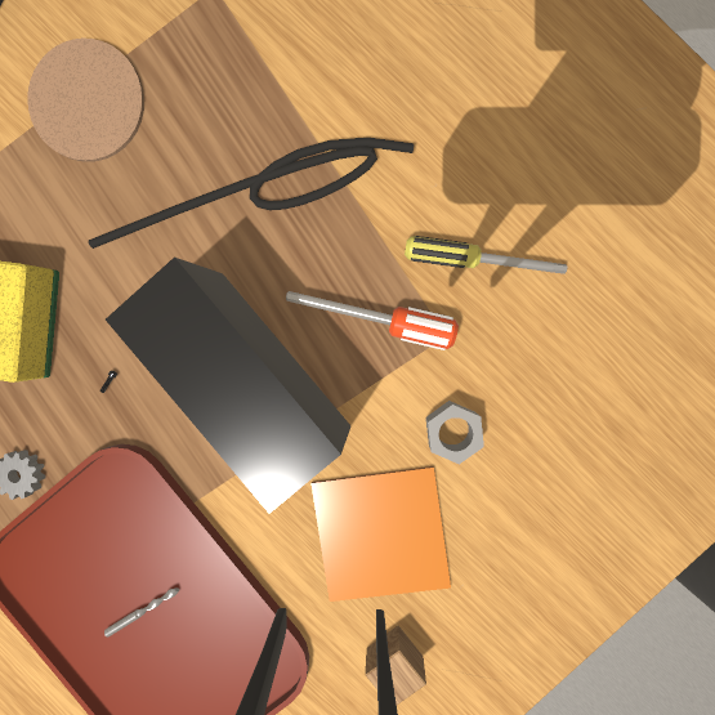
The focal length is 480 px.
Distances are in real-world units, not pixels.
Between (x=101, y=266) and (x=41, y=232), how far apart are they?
0.05 m

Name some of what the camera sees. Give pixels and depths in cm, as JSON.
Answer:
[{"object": "nut", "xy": [461, 447], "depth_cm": 35.8}, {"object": "bolt", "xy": [108, 380], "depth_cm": 38.0}, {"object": "block", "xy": [232, 379], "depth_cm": 29.1}, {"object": "cube", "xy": [401, 665], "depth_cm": 35.1}, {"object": "tile", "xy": [381, 533], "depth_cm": 37.5}, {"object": "screwdriver", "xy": [402, 321], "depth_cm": 34.5}]

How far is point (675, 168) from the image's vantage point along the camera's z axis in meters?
0.35

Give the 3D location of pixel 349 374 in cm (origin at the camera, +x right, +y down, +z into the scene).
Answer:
(-0.6, 1.3, 37.3)

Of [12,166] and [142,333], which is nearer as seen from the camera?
[142,333]

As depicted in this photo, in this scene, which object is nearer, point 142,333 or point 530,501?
point 142,333

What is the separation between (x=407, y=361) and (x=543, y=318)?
0.349 feet

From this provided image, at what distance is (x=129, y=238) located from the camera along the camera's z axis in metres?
0.38

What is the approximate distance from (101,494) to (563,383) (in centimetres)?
37.4

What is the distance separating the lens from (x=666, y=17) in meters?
0.97

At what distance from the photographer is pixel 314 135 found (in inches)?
14.35

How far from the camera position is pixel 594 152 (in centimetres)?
35.3

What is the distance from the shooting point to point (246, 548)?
1.268 ft

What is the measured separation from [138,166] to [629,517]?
464 millimetres

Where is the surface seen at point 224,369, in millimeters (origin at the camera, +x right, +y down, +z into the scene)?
(-80, 7, 291)

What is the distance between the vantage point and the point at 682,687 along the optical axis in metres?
1.05

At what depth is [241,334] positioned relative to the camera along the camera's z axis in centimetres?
29.3
